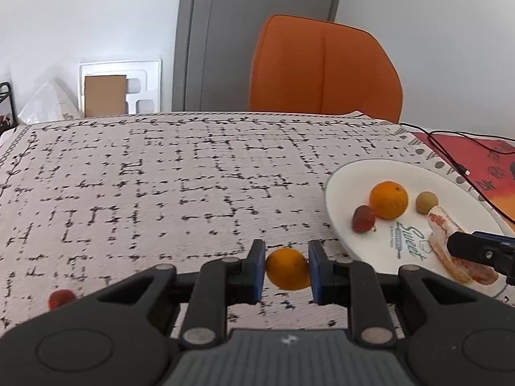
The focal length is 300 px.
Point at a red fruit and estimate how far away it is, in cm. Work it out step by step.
Location: (364, 216)
Edge pixels: (363, 205), (363, 232)
Size in the image = 232 - 205 = 27 px
Real size ≈ 2.6 cm
Distance = focal length · real size / size in the image = 300 · 2.6 / 27 = 28.9 cm
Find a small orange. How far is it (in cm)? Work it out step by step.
Location: (288, 270)
Edge pixels: (284, 247), (289, 290)
Size in the image = √((289 - 284)² + (290 - 247)²) = 43 px
Real size ≈ 2.0 cm
Distance = focal length · real size / size in the image = 300 · 2.0 / 43 = 14.0 cm
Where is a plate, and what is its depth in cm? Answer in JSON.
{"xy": [396, 242], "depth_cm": 27.7}
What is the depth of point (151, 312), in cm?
6.7
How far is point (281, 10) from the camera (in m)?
1.480
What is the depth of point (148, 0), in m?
1.210
